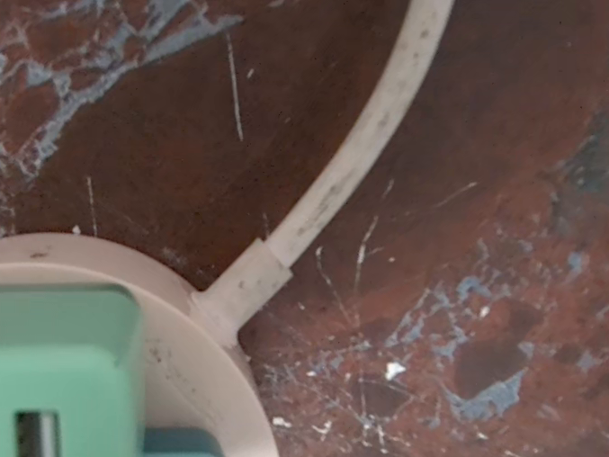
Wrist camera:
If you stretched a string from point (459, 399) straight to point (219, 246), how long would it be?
2.7 inches

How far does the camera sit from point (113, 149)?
5.2 inches

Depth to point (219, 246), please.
5.5 inches

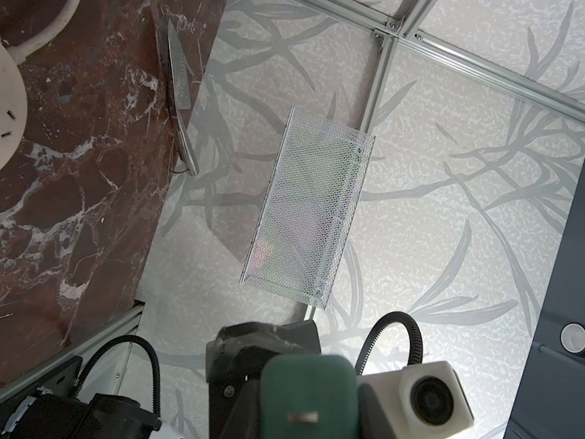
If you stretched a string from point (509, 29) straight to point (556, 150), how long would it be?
13.2 inches

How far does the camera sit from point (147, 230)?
24.3 inches

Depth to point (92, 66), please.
13.6 inches

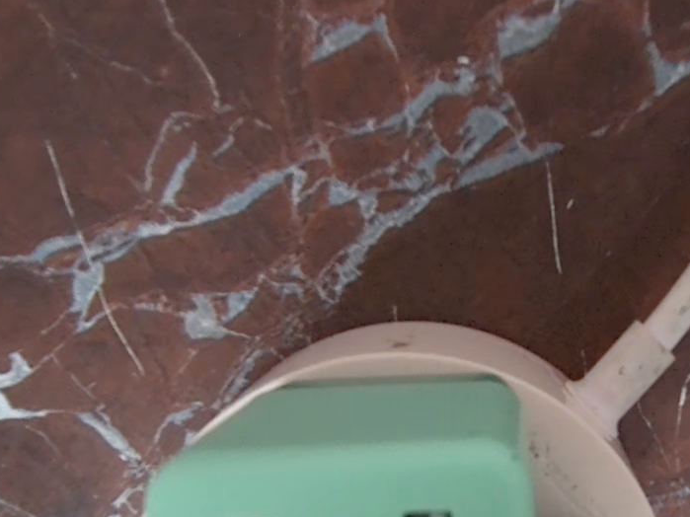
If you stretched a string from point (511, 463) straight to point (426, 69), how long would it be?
3.5 inches

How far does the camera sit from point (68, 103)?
6.0 inches

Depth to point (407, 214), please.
5.5 inches

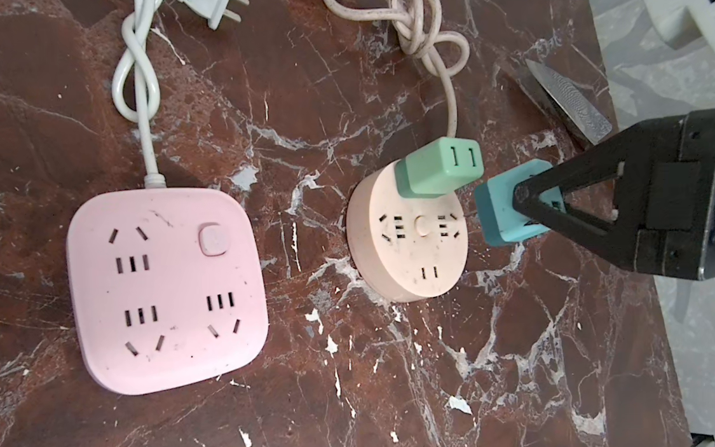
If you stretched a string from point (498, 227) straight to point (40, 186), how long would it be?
10.9 inches

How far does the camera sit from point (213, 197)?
9.4 inches

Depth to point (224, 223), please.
9.4 inches

